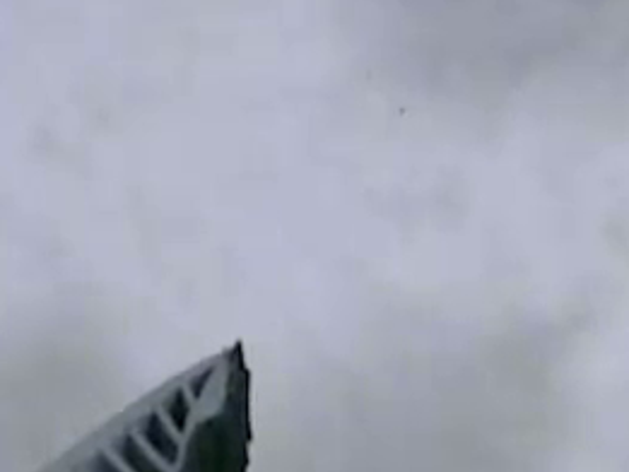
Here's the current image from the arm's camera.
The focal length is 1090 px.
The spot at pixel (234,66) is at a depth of eighteen centimetres.
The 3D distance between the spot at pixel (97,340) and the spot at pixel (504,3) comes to eight centimetres.
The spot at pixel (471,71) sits seventeen centimetres from the camera.
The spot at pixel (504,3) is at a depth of eighteen centimetres.
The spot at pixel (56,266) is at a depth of seventeen centimetres.
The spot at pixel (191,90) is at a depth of eighteen centimetres.
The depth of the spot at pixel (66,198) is seventeen centimetres.
